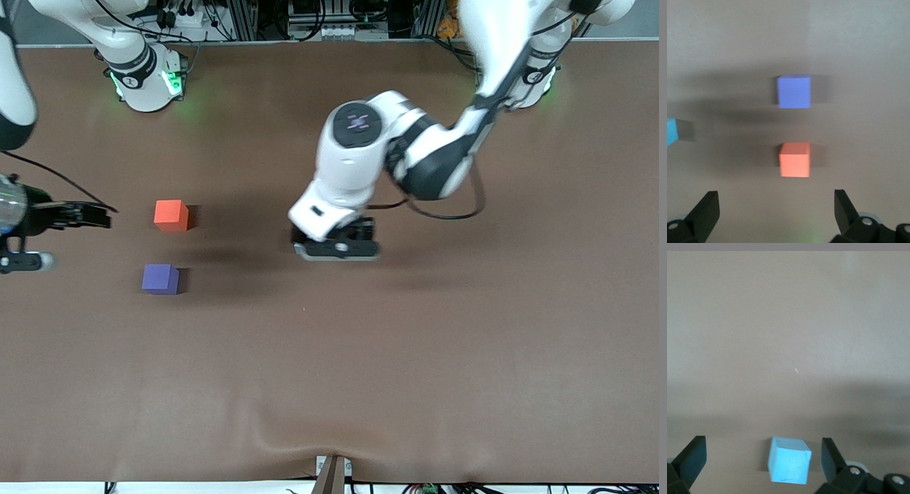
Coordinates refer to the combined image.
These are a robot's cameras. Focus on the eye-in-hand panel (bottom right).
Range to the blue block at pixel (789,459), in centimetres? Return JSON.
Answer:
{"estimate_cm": 32.0}
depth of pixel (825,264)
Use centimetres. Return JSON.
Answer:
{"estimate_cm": 38.7}
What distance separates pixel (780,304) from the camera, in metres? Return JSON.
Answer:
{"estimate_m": 0.372}
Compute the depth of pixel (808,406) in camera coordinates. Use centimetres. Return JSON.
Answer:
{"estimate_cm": 38.4}
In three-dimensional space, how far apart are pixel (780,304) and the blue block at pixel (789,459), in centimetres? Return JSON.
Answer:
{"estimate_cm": 27.8}
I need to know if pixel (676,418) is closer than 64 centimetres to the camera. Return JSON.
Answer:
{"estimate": true}
